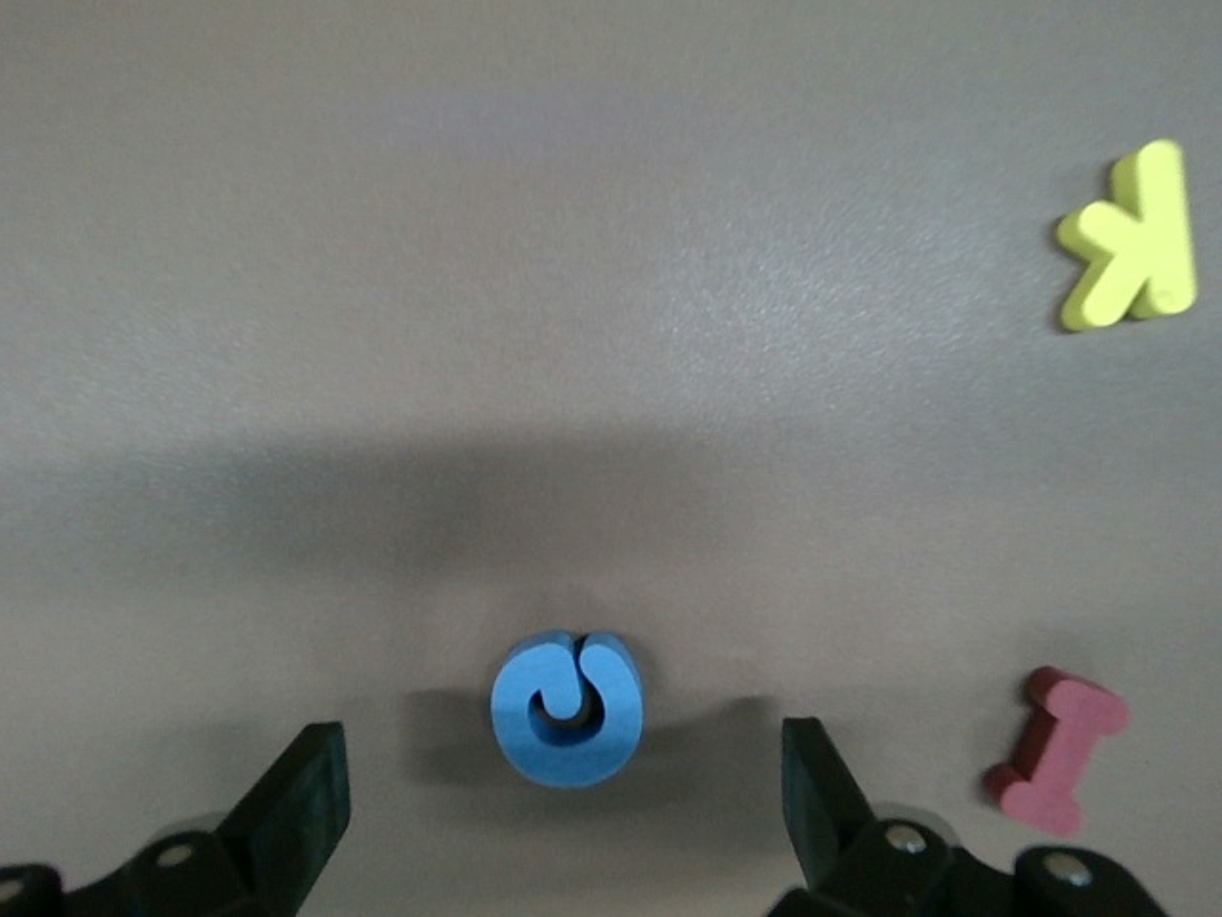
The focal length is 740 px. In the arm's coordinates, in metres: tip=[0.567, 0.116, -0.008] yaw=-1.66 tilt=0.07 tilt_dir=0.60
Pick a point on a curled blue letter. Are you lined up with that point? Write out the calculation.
Curled blue letter: pixel (568, 709)
Spot straight below the gripper: (567, 730)
Offset right in the image ≈ 0.001 m
Offset up in the image ≈ 0.010 m
Image right, in the arm's axes = (cos(yaw), sin(yaw)) = (cos(-1.66), sin(-1.66)) = (-0.089, -0.996)
Image up, in the arm's axes = (-sin(yaw), cos(yaw)) = (0.996, -0.089)
Move = offset right × image right + offset up × image up = 0.001 × (-0.089, -0.996) + 0.010 × (0.996, -0.089) = (0.010, -0.002) m
Goal = tip + move = (0.567, 0.116) + (0.010, -0.002) = (0.577, 0.114) m
Length of the move = √(0.010² + (-0.002)²) = 0.010 m
Lined up (within 0.02 m)? 0.010 < 0.02, so yes
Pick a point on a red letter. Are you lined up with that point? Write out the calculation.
Red letter: pixel (1054, 747)
Spot straight below the gripper: (567, 730)
Offset right in the image ≈ 0.101 m
Offset up in the image ≈ 0.000 m
Image right, in the arm's axes = (cos(yaw), sin(yaw)) = (cos(-1.66), sin(-1.66)) = (-0.089, -0.996)
Image up, in the arm's axes = (-sin(yaw), cos(yaw)) = (0.996, -0.089)
Move = offset right × image right + offset up × image up = 0.101 × (-0.089, -0.996) + 0.000 × (0.996, -0.089) = (-0.009, -0.101) m
Goal = tip + move = (0.567, 0.116) + (-0.009, -0.101) = (0.558, 0.015) m
Length of the move = √((-0.009)² + (-0.101)²) = 0.101 m
Lined up (within 0.02 m)? 0.101 ≥ 0.02, so no
